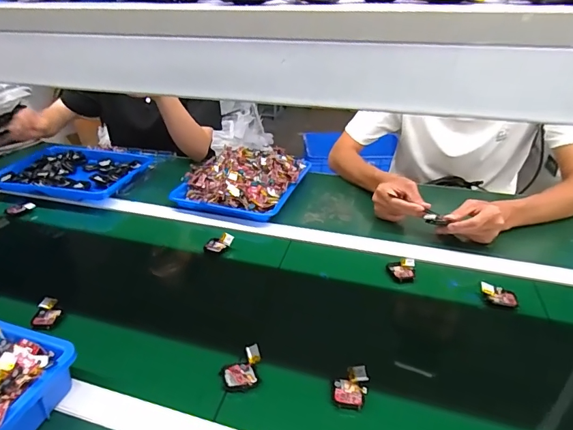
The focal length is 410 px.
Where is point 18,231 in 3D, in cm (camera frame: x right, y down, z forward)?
(-82.9, 5.0, 121.2)

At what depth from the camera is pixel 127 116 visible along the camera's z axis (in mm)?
1103

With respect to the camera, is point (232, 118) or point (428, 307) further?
point (232, 118)

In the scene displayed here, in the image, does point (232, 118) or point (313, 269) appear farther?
point (232, 118)

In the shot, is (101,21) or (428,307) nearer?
(101,21)

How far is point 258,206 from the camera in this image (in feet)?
2.730

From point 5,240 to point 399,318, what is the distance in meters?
1.172

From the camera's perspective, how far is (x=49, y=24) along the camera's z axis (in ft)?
0.957

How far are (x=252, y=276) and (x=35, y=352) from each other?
886mm

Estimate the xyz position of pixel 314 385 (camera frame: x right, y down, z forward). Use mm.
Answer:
(33, 207, 504)

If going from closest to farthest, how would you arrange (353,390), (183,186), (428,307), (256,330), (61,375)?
(61,375), (353,390), (183,186), (428,307), (256,330)

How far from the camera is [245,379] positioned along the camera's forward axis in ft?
1.622

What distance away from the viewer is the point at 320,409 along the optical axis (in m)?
0.483

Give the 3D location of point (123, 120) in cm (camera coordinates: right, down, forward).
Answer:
(-45.5, -26.4, 111.8)

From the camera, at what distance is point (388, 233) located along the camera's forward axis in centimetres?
85.3

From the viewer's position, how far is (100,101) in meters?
1.127

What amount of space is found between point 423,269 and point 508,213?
0.218m

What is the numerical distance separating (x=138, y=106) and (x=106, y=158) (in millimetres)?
178

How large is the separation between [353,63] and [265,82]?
0.057 meters

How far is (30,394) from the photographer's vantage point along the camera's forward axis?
39.7 centimetres

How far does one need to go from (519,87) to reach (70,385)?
1.725ft

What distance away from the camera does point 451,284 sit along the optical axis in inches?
27.00

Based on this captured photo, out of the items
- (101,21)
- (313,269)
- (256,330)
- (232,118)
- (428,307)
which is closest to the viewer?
(101,21)
